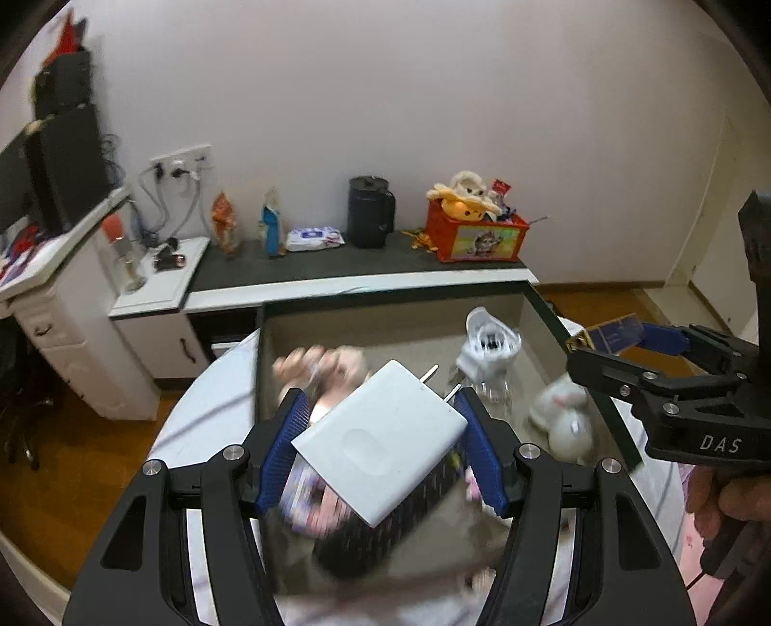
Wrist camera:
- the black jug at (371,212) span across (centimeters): 15.7
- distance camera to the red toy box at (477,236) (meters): 0.926
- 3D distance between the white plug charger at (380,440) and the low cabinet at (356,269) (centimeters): 84.3
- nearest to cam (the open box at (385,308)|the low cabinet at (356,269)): open box
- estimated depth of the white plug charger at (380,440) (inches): 3.6
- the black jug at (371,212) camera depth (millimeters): 899
